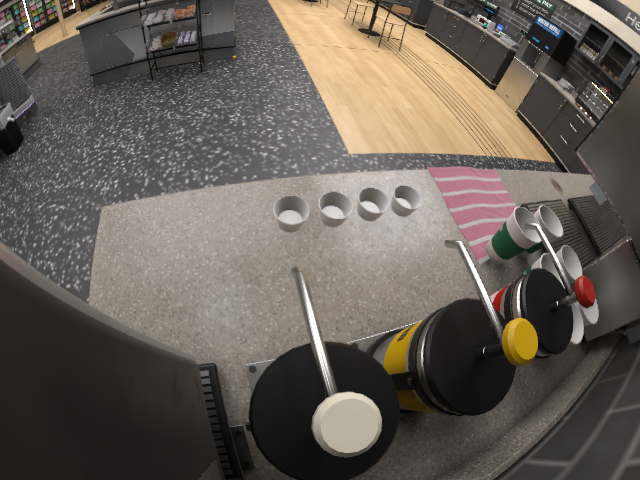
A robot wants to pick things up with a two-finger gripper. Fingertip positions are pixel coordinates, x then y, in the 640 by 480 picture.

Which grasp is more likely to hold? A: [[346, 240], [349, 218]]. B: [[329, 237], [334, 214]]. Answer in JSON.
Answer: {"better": "B", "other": "slips"}

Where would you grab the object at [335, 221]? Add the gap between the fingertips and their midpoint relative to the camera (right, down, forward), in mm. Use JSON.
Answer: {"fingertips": [[328, 235], [330, 215]], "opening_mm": 50, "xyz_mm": [19, -29, 540]}

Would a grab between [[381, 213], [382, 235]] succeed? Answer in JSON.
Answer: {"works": false, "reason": "blocked"}

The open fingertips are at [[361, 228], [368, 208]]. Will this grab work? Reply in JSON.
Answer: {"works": true}

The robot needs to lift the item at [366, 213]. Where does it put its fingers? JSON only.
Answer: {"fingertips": [[369, 230], [372, 209]]}

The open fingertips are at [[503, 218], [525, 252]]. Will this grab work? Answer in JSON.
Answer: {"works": true}

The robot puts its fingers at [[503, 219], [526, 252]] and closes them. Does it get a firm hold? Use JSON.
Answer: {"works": true}

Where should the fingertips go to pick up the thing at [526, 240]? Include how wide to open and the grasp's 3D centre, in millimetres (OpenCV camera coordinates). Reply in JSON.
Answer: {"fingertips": [[502, 221], [528, 252]], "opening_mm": 90, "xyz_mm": [421, -6, 486]}

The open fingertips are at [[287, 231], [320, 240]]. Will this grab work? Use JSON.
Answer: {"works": false, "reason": "finger_hits_object"}

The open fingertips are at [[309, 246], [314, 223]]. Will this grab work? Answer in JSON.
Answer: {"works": false, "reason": "misses"}

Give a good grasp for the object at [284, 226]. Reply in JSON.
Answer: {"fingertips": [[287, 218], [289, 243]]}

